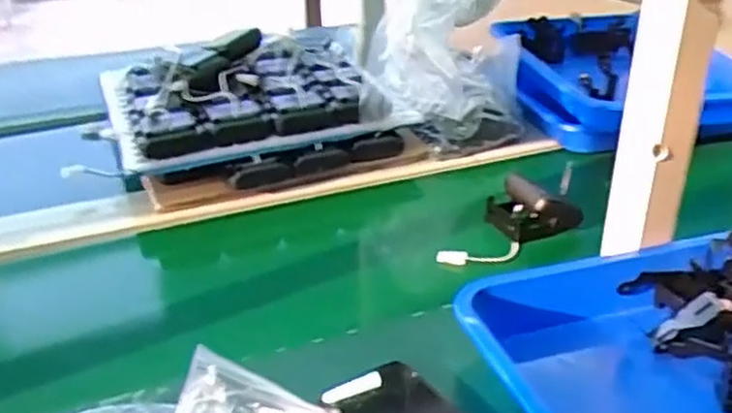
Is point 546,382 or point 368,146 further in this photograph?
point 368,146

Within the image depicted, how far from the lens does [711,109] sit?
0.86 meters

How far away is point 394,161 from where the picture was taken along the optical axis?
2.956 feet

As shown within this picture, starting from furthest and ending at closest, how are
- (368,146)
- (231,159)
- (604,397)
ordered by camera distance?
(368,146) > (231,159) > (604,397)

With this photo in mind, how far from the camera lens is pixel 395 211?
95.5cm

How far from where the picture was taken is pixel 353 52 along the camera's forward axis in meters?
1.16

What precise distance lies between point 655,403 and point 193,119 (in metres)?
0.55

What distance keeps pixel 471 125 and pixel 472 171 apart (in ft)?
0.25

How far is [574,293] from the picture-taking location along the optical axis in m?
0.62

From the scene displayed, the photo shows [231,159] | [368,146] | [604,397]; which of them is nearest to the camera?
[604,397]

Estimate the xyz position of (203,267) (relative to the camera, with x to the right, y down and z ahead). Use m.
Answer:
(-0.190, 0.071, 0.865)

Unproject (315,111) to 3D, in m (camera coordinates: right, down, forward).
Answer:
(-0.057, -0.108, 0.835)

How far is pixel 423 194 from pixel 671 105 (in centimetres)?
41.4

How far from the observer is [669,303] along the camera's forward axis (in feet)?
2.06

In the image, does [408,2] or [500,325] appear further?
[408,2]

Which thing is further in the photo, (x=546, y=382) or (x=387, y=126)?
(x=387, y=126)

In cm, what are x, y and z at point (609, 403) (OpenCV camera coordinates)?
(17.9, 14.4, 54.2)

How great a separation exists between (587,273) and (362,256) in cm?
36.3

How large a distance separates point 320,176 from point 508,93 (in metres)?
0.29

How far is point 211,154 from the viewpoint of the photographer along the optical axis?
78.7cm

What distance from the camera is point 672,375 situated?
556 millimetres

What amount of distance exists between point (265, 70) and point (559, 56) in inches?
17.71

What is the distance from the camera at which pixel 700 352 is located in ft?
1.82
